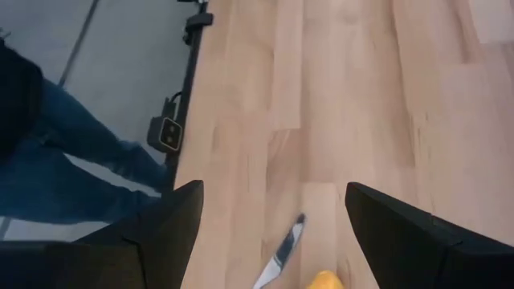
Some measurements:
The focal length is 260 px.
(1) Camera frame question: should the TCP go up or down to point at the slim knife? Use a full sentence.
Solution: In the wrist camera frame, the gripper points at the slim knife by going down.
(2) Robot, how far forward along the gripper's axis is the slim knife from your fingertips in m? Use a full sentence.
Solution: Measured along the approach axis, the fingertips are short of the slim knife by 0.148 m.
